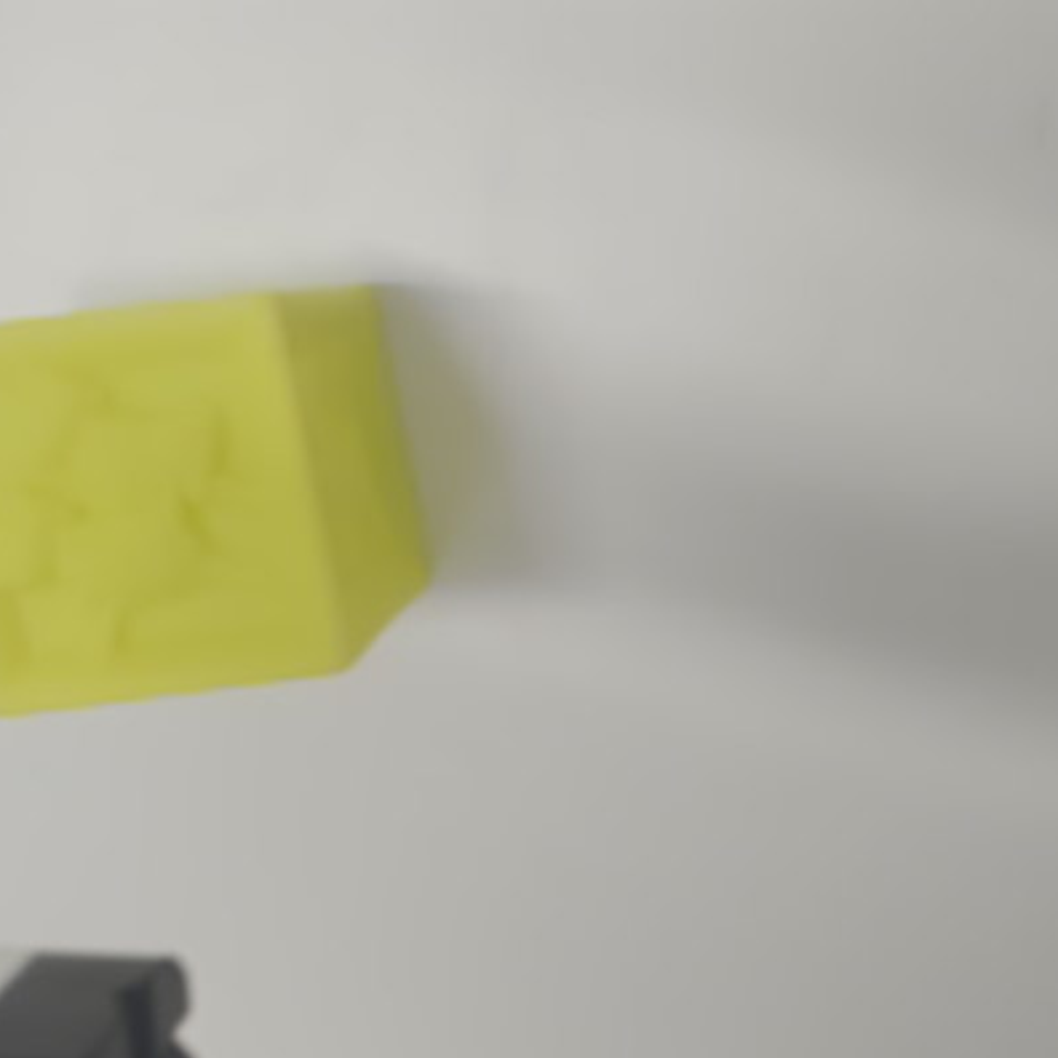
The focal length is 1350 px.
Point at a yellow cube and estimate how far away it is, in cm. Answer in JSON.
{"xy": [169, 500], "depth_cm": 18.9}
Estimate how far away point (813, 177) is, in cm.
22.4
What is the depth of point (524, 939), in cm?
26.2
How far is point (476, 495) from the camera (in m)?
0.239
